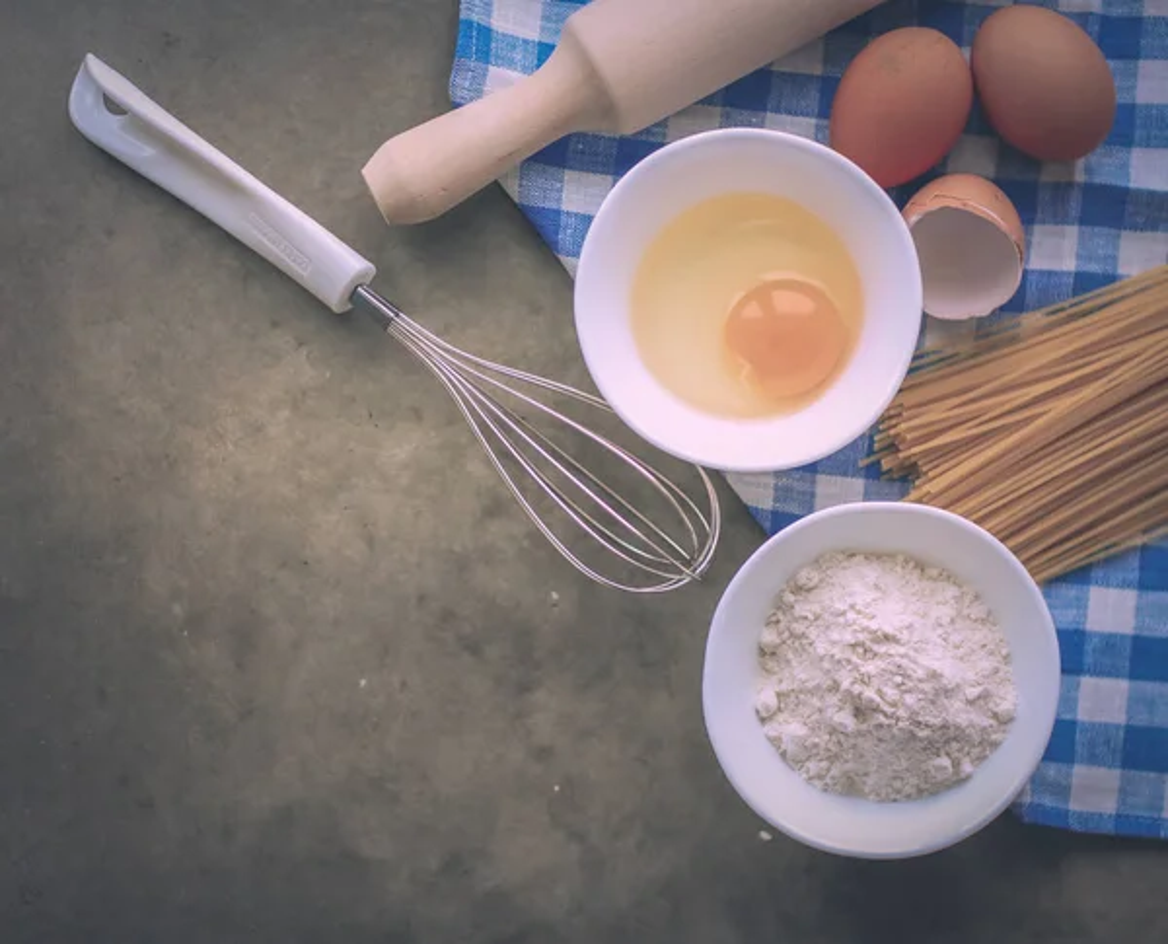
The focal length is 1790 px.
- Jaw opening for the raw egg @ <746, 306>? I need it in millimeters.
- Just about 81 mm.
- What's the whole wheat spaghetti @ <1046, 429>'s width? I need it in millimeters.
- Looks like 88 mm.
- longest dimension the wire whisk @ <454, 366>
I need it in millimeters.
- My estimate is 288 mm.
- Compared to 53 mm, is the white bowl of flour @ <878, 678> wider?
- Yes
